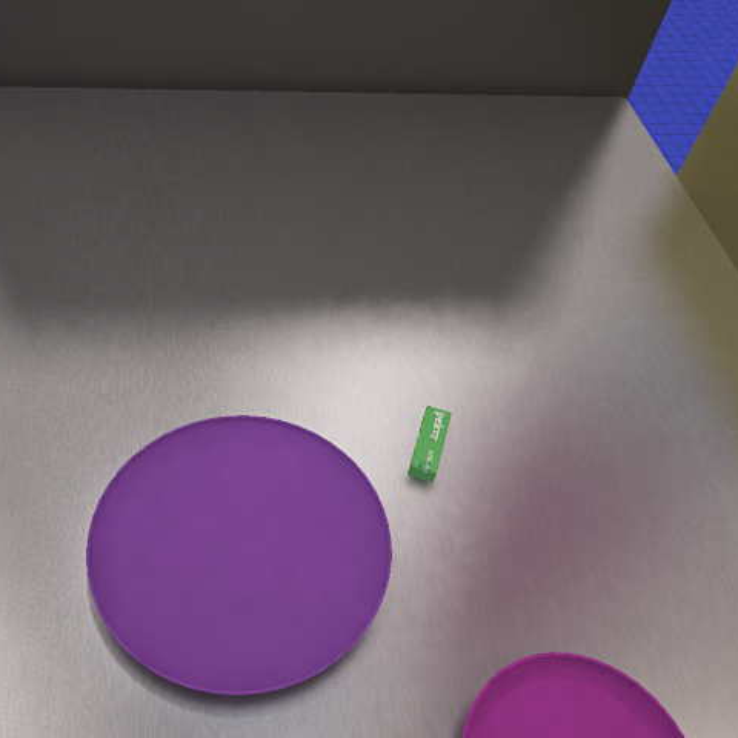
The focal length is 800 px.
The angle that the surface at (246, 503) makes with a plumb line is 90°.
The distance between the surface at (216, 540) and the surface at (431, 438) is 183mm.
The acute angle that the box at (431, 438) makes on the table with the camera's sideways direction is 75°.
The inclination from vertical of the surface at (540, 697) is 90°.
